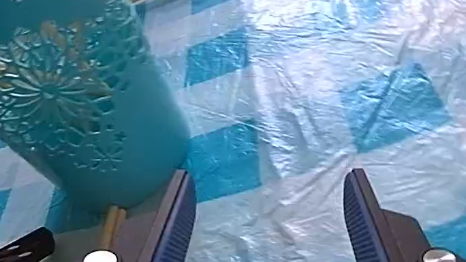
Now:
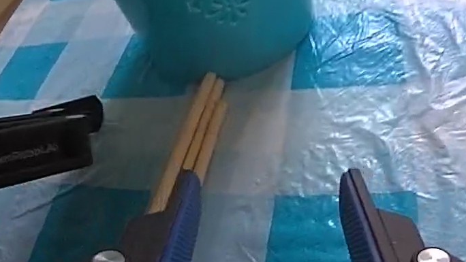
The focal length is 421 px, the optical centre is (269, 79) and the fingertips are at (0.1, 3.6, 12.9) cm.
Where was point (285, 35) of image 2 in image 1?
[164, 163]
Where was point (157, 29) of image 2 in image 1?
[64, 180]
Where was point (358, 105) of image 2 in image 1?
[224, 213]
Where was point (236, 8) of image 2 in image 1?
[112, 158]
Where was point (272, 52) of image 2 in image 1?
[154, 180]
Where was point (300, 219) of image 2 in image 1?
out of view
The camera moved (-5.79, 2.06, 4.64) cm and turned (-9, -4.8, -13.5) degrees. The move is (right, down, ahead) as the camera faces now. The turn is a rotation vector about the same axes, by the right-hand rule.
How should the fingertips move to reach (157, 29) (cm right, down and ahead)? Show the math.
In image 1: (64, 180)
Lens distortion: too large to triangulate
Estimated depth ≈ 19.4 cm
Right of the camera ≈ -5.4 cm
Down from the camera ≈ -2.4 cm
From the fingertips = (right, down, depth) - fingertips = (-5.4, -2.4, 19.4) - (0.1, 3.6, 12.9) = (-5.5, -6.0, 6.5) cm
Is that point where the fingertips would close? no
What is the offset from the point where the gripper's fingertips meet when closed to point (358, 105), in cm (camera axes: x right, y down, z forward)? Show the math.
In image 1: (224, 213)
Lens distortion: small
Without the rotation = (224, 213) rotated by (9, 4.8, 13.5) degrees = (239, 134)
Parallax in x = 239 - 358 = -119 px
Pixels from centre = 239 - 269 = -30 px
Depth = (focal length · move right - pixels from centre · move ahead) / parallax = (421 · (-5.79) - (-30) · 4.64) / (-119) = (-2437.59 - (-139.2)) / (-119) = -2298.39 / (-119) = 19.3 cm
Right of the camera = (x - centre x) · depth / focal length = (358 - 269) · 19.3 / 421 = 4.1 cm
Down from the camera = (y - centre y) · depth / focal length = (105 - 79) · 19.3 / 421 = 1.2 cm
From the fingertips = (right, down, depth) - fingertips = (4.1, 1.2, 19.3) - (0.1, 3.6, 12.9) = (4.0, -2.4, 6.4) cm
Is that point where the fingertips would close? no
